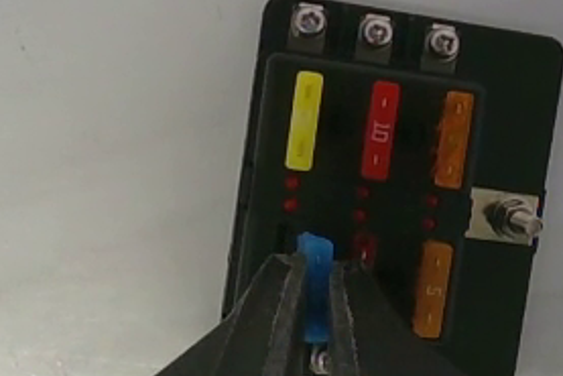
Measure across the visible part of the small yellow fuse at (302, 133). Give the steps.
Real size ≈ 2.0 cm
Opposite edges: (297, 168), (311, 72)
Apparent size = √((311 − 297)² + (168 − 72)²) = 97 px
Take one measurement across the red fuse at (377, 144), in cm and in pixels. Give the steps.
Real size ≈ 2.1 cm
Opposite edges: (373, 179), (387, 81)
Apparent size = √((387 − 373)² + (179 − 81)²) = 99 px
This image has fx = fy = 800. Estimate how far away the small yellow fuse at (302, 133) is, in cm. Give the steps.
Depth = focal length × real size ÷ apparent size = 800 × 2.0 ÷ 97 = 16.5 cm
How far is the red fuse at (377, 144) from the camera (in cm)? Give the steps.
Depth = focal length × real size ÷ apparent size = 800 × 2.1 ÷ 99 = 17.0 cm
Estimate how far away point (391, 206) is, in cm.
16.8
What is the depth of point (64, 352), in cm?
18.0
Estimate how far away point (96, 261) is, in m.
0.18
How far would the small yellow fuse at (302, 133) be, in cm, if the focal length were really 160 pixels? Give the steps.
Depth = focal length × real size ÷ apparent size = 160 × 2.0 ÷ 97 = 3.3 cm
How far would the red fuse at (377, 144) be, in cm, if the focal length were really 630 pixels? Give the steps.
Depth = focal length × real size ÷ apparent size = 630 × 2.1 ÷ 99 = 13.4 cm
